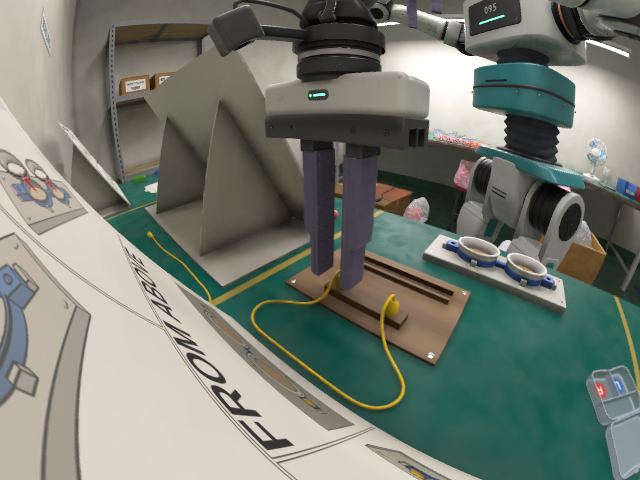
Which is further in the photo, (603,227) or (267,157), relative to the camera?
(603,227)

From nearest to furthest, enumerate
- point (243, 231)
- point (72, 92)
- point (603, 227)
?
point (243, 231) → point (72, 92) → point (603, 227)

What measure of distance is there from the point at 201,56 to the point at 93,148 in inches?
84.31

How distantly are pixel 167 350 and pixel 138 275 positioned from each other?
5.8 cm

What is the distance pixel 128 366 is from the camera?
0.03 m

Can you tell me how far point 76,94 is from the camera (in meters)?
1.15

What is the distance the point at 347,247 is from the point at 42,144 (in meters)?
0.76

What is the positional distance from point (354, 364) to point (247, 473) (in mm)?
181

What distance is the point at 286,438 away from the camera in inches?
2.04

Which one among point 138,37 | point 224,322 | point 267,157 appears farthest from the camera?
point 138,37

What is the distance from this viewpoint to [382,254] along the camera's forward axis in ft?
1.13

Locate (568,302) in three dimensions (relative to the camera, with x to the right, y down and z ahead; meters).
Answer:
(0.329, 0.083, 0.225)

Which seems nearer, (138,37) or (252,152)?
(252,152)

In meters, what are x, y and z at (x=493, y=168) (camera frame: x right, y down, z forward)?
(0.467, -0.192, 0.573)

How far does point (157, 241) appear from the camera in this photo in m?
0.38

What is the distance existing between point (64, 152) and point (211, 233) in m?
1.05

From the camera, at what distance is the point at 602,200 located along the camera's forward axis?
62.80 inches

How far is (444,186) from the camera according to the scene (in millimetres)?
2984

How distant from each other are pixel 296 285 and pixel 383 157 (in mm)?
3499

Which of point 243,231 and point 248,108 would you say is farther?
point 243,231

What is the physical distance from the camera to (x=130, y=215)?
0.50 meters

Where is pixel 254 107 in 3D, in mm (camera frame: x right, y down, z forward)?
(-73, -148, 259)

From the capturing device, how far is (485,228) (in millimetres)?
694
